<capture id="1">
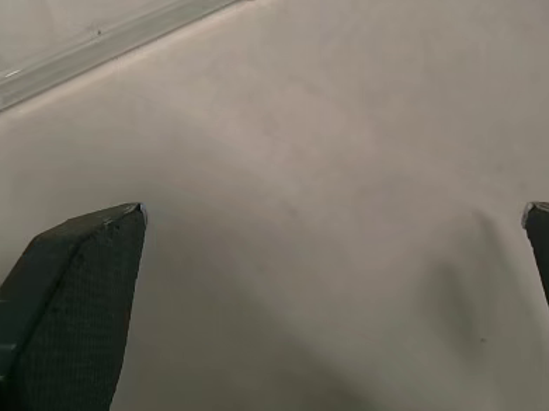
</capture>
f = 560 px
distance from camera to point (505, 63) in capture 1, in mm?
approx. 142 mm
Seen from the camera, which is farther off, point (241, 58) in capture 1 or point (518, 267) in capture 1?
point (241, 58) in capture 1
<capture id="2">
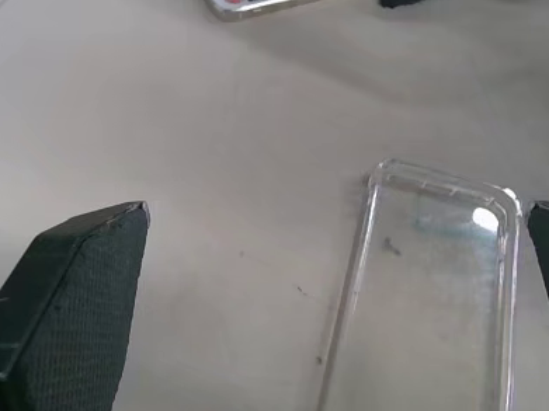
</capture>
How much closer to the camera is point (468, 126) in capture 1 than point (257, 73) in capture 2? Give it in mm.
115 mm
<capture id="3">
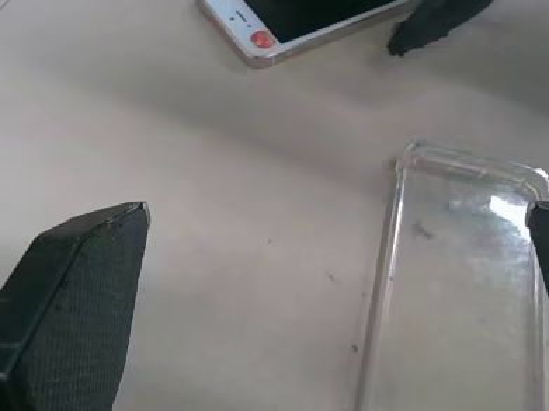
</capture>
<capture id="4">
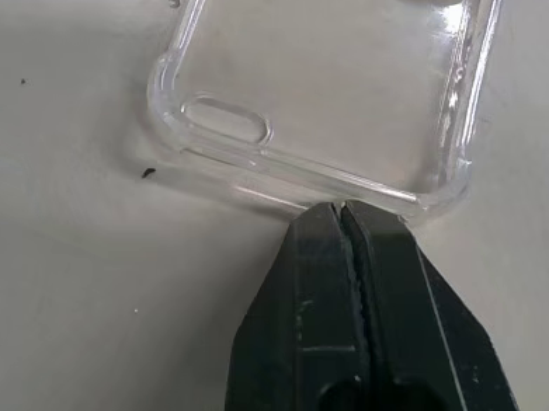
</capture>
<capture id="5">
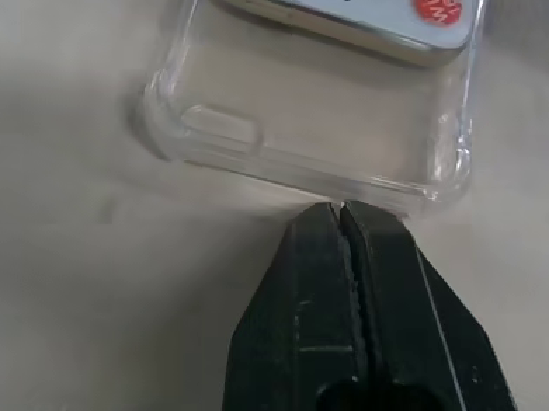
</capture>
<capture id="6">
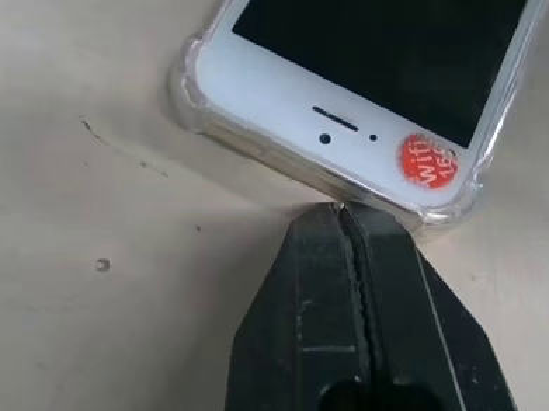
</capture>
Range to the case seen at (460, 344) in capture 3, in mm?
approx. 176 mm
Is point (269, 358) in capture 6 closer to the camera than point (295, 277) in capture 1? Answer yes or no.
yes
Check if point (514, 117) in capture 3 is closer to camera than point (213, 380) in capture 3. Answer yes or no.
no
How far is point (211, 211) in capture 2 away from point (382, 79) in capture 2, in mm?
approx. 104 mm
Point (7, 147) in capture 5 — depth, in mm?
approx. 97 mm
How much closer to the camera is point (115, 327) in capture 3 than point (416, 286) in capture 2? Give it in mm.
111 mm
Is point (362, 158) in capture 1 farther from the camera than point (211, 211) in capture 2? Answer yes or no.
no
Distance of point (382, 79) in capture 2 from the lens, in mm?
approx. 251 mm
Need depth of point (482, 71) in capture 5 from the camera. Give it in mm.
approx. 118 mm
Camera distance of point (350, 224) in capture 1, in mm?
approx. 118 mm
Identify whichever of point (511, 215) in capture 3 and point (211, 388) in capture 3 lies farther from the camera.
point (511, 215) in capture 3
